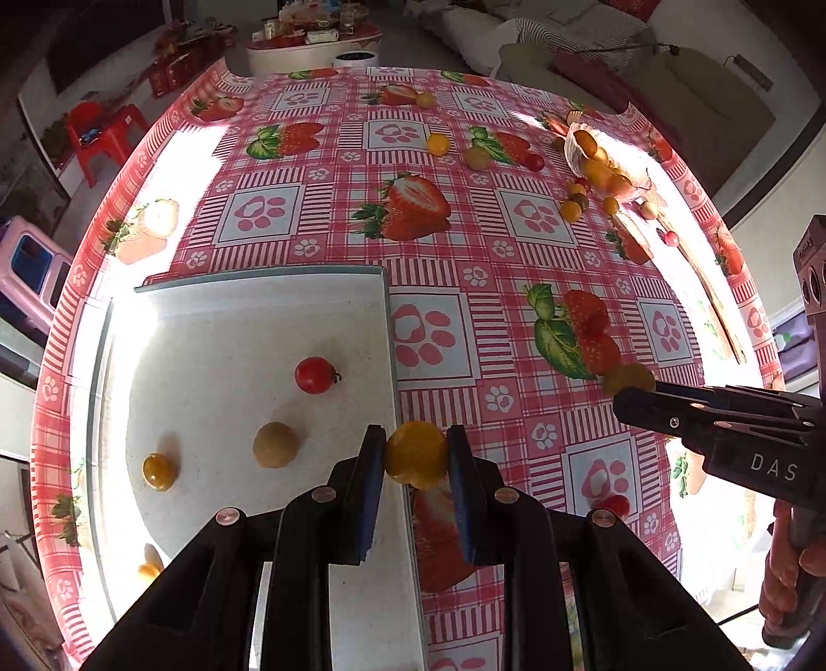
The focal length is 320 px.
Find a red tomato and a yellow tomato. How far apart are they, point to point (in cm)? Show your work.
Red tomato: pixel (315, 376), depth ≈ 17.1 cm
Yellow tomato: pixel (416, 453), depth ≈ 10.9 cm
Gap in the image plane ≈ 6.1 cm
Depth gap = 17.1 − 10.9 = 6.2 cm
Distance = √(gap in the image plane² + depth gap²) = √(6.1² + 6.2²) = 8.7 cm
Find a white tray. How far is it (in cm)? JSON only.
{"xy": [217, 320], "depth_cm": 19.1}
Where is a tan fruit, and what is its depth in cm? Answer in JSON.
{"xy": [275, 445], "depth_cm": 15.2}
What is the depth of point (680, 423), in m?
0.108
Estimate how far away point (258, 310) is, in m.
0.197
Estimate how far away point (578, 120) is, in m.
0.373
